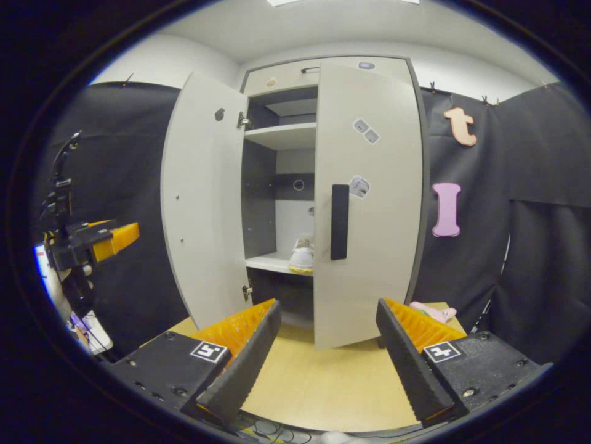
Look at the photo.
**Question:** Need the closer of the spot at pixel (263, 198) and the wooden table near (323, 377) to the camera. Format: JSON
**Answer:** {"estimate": "wooden table near (323, 377)"}

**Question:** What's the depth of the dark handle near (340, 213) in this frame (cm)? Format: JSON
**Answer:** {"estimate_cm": 36.1}

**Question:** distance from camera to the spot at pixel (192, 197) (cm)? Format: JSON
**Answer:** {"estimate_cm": 39.9}

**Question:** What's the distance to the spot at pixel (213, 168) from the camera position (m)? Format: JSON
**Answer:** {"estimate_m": 0.451}

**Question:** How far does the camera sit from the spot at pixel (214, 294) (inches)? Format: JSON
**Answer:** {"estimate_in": 18.5}

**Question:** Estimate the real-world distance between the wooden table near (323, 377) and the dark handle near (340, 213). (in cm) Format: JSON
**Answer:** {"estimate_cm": 54.1}

